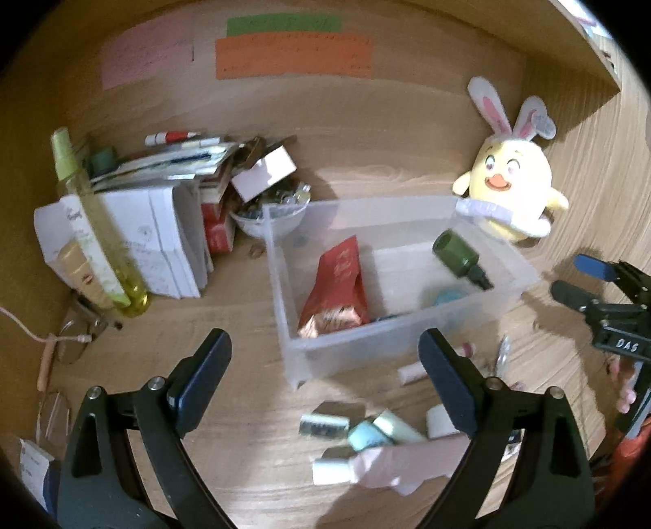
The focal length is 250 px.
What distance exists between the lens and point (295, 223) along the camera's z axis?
0.894 feet

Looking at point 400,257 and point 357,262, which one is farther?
point 400,257

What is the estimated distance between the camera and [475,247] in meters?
0.284

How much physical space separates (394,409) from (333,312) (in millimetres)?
99

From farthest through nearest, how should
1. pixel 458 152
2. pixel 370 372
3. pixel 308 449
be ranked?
1. pixel 458 152
2. pixel 370 372
3. pixel 308 449

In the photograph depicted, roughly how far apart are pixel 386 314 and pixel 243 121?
0.302 m

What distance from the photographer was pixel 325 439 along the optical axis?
159 mm

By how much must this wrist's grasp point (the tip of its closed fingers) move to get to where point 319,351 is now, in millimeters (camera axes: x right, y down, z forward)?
(-3, 22, 23)

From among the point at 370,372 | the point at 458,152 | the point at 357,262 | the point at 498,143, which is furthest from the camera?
the point at 458,152

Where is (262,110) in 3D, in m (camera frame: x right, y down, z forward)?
(-0.084, -0.203, 0.282)

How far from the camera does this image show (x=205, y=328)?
22.8cm

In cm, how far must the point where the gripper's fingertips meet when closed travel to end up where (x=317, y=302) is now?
9.8

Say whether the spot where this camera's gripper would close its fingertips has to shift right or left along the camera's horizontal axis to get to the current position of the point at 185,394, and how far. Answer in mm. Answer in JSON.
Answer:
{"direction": "left", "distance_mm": 44}

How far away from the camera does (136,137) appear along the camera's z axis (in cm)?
24.7

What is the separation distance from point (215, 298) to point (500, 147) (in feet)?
1.488

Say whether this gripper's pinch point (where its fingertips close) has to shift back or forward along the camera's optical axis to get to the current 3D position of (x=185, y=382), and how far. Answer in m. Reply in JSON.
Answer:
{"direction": "back", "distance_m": 0.064}

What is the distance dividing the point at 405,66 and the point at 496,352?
390 mm

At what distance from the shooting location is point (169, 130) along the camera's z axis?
26.0 centimetres

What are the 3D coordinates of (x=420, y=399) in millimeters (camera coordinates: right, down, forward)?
(83, 118, 183)

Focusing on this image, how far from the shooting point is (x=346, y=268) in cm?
25.2

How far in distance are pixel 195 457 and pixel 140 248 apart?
20.2 centimetres

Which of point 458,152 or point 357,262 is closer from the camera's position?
point 357,262

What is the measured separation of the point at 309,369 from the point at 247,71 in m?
0.343

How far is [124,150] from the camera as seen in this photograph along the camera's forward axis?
25.0 cm

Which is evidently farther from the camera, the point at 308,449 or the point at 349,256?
the point at 349,256

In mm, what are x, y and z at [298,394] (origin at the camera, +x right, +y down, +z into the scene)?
(-22, 109, 187)

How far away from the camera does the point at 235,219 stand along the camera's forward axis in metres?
0.287
